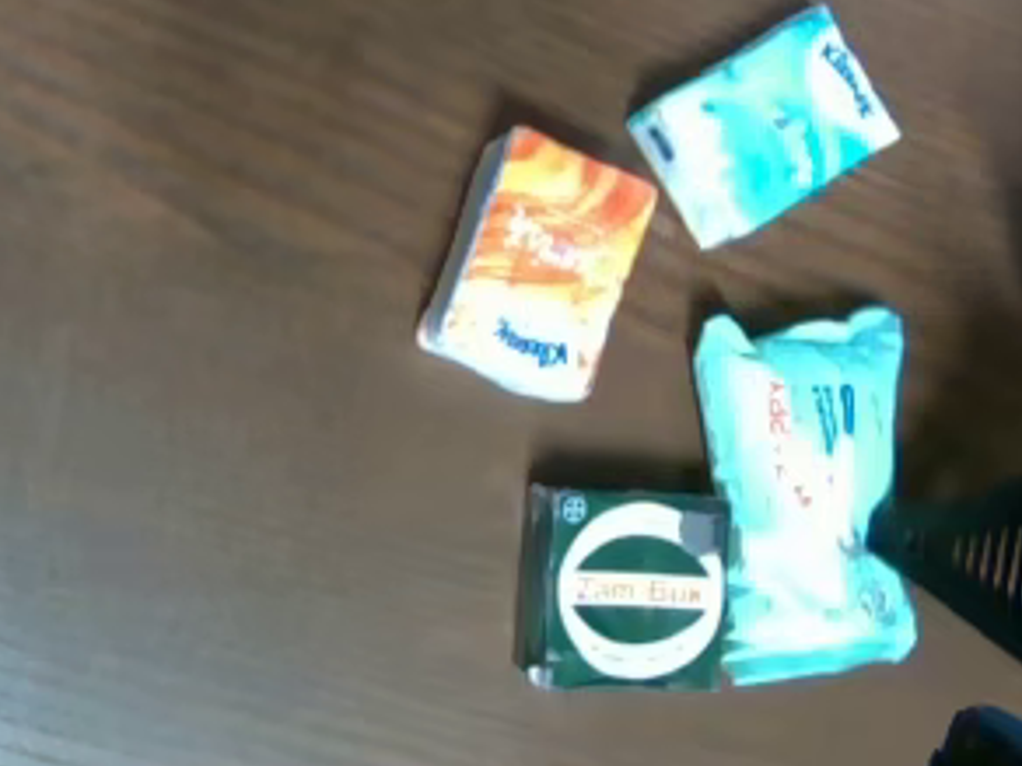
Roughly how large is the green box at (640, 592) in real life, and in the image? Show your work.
Actual span ≈ 6.6 cm
Edge pixels: (524, 586), (727, 597)
Span in the image = √((727 − 524)² + (597 − 586)²) = 203 px
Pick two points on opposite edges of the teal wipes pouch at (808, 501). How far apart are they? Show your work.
Actual span ≈ 11.5 cm
Edge pixels: (796, 328), (820, 673)
Span in the image = √((820 − 796)² + (673 − 328)²) = 346 px
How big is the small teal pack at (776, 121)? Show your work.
Actual span ≈ 7.7 cm
Edge pixels: (665, 189), (863, 70)
Span in the image = √((863 − 665)² + (189 − 70)²) = 231 px
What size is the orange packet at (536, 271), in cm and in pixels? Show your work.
Actual span ≈ 7.4 cm
Edge pixels: (497, 378), (580, 155)
Span in the image = √((580 − 497)² + (378 − 155)²) = 238 px
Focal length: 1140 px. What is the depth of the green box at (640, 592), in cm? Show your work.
Depth = focal length × actual span / span in the image = 1140 × 6.6 / 203 = 37.1 cm
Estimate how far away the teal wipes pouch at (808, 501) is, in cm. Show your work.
Depth = focal length × actual span / span in the image = 1140 × 11.5 / 346 = 37.9 cm
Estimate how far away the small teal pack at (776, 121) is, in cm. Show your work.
Depth = focal length × actual span / span in the image = 1140 × 7.7 / 231 = 38.0 cm
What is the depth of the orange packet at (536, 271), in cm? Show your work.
Depth = focal length × actual span / span in the image = 1140 × 7.4 / 238 = 35.4 cm
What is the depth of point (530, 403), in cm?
37.9
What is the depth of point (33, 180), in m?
0.345
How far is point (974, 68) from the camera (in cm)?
42.1
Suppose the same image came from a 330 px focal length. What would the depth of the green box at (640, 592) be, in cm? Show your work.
Depth = focal length × actual span / span in the image = 330 × 6.6 / 203 = 10.7 cm
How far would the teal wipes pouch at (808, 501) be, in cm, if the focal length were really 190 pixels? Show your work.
Depth = focal length × actual span / span in the image = 190 × 11.5 / 346 = 6.3 cm
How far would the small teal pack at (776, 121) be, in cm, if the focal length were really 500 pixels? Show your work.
Depth = focal length × actual span / span in the image = 500 × 7.7 / 231 = 16.7 cm
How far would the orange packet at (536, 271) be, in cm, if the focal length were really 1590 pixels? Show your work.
Depth = focal length × actual span / span in the image = 1590 × 7.4 / 238 = 49.4 cm
